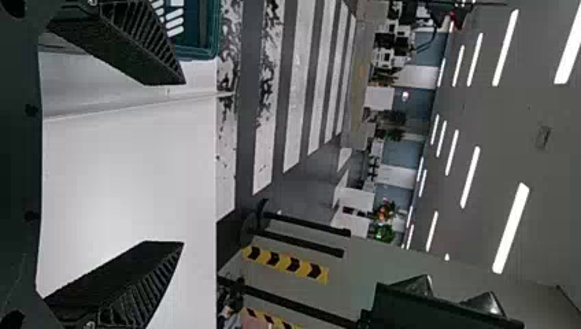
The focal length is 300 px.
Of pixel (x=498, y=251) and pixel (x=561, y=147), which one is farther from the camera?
pixel (x=498, y=251)
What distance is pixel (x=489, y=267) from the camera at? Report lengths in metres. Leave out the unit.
4.11
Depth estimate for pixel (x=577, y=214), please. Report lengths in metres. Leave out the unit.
2.53
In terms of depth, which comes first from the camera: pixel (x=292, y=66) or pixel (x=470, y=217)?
pixel (x=292, y=66)
